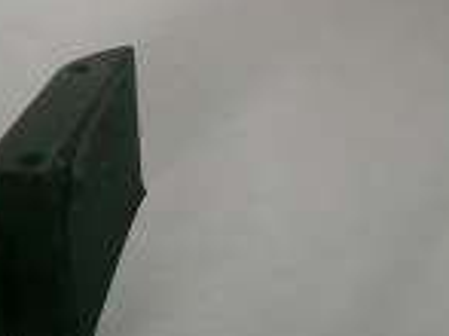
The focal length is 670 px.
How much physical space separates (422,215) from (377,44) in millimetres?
55

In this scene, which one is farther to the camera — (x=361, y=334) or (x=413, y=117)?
(x=413, y=117)

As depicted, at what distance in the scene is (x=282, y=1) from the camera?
0.20 m

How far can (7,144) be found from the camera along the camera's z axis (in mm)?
76

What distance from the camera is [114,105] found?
0.09 m

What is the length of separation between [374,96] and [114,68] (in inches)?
4.66

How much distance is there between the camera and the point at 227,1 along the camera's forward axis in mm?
190

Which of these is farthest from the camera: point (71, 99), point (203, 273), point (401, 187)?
point (401, 187)

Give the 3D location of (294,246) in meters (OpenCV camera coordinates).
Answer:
(0.018, 0.019, 0.172)

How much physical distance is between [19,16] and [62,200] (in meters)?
0.11

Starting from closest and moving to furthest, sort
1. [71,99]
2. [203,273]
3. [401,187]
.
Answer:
1. [71,99]
2. [203,273]
3. [401,187]

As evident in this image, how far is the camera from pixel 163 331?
155mm

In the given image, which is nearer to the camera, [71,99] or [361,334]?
[71,99]

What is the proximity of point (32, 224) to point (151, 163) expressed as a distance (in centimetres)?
9.4

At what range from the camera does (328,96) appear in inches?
7.52

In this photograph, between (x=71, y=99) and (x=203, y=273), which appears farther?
(x=203, y=273)

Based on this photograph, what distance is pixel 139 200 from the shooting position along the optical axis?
0.372ft

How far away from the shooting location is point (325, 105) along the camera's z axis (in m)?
0.19

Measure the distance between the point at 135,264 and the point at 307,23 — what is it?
8.9 centimetres

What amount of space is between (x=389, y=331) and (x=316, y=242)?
0.096 feet

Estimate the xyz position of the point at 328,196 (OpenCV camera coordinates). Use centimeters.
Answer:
(2.8, 0.7, 18.0)

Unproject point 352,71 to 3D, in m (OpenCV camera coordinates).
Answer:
(0.039, -0.029, 0.197)

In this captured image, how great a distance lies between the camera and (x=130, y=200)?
4.13 inches
